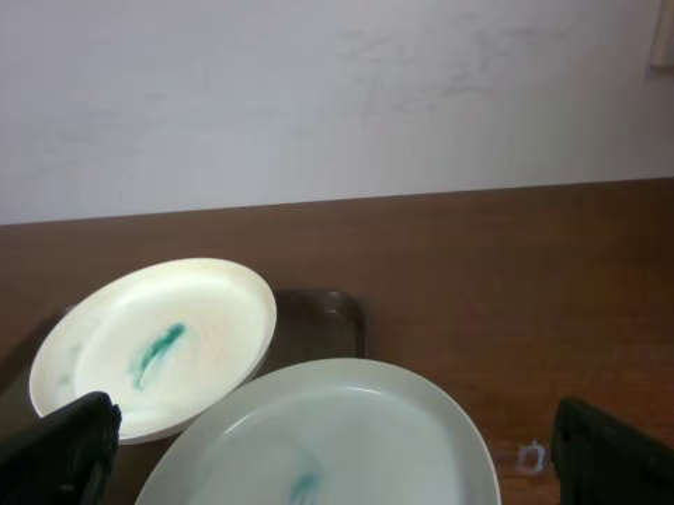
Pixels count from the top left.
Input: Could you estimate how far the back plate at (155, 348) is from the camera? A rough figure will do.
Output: 14 in
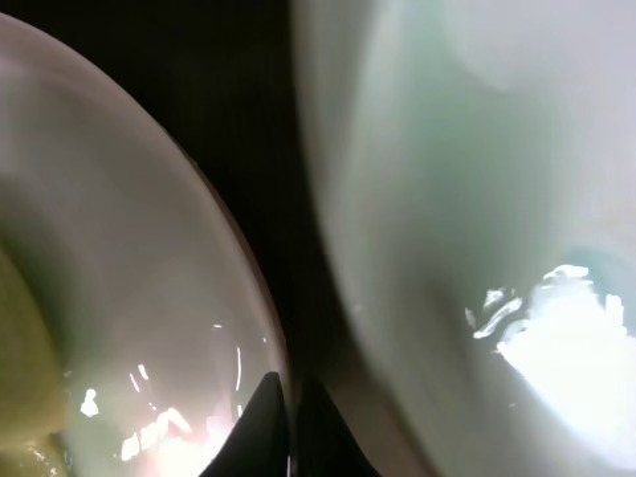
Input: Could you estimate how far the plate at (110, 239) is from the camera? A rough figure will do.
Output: 4 in
